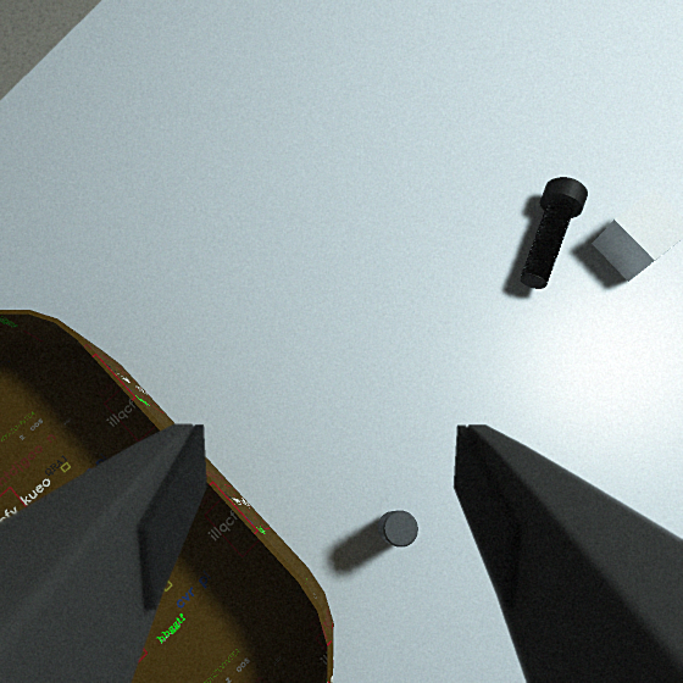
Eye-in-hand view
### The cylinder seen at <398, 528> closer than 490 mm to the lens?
Yes.

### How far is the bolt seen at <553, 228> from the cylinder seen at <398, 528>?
Around 191 mm, point to point.

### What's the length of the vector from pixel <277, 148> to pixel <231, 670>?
Looks like 297 mm.

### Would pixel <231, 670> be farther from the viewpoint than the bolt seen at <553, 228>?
No.

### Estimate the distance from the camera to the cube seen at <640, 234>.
It's about 333 mm away.

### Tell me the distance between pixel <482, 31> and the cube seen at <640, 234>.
Approximately 183 mm.

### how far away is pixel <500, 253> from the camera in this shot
The camera is 364 mm from pixel <500, 253>.

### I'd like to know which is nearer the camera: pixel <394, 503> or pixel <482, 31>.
That would be pixel <394, 503>.

